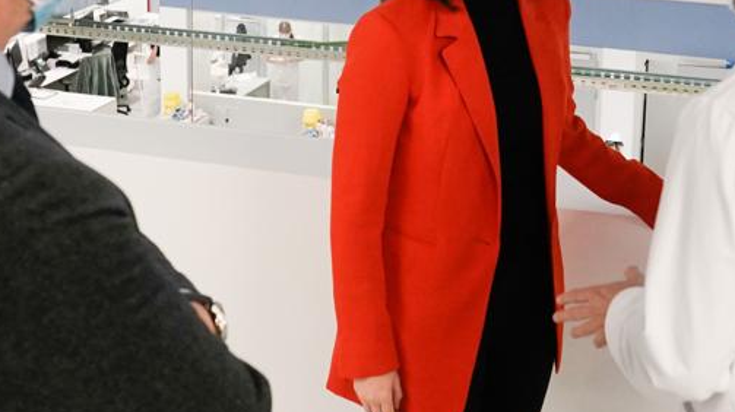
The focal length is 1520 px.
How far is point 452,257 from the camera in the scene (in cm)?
195

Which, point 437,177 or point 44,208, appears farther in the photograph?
point 437,177

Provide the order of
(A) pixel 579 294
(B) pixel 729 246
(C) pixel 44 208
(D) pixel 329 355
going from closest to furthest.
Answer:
(C) pixel 44 208 → (B) pixel 729 246 → (A) pixel 579 294 → (D) pixel 329 355

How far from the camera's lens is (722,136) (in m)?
1.45

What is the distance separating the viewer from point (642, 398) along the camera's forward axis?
2377mm

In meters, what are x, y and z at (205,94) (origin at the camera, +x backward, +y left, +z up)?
(-7.74, 0.81, 0.57)

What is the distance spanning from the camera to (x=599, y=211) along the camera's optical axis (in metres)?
2.29

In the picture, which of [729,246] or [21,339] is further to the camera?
[729,246]

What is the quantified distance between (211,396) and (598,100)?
4.51 metres

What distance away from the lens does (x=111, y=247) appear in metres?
1.13

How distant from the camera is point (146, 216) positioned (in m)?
2.65

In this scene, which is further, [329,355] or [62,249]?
[329,355]

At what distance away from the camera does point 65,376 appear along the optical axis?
1.13 meters

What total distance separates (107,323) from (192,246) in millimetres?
1498

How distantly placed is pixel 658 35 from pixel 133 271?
19.2 ft

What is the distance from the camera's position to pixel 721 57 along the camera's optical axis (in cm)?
672

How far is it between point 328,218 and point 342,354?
54cm

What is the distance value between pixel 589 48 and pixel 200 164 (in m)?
4.53

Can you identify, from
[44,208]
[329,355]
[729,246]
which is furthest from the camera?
[329,355]

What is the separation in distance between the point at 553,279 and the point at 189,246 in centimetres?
79

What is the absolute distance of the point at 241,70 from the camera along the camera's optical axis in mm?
9929

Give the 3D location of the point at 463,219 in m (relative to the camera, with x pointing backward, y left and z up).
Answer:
(-1.94, -0.12, -0.02)

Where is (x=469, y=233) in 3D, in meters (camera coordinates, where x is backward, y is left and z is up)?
(-1.95, -0.13, -0.03)
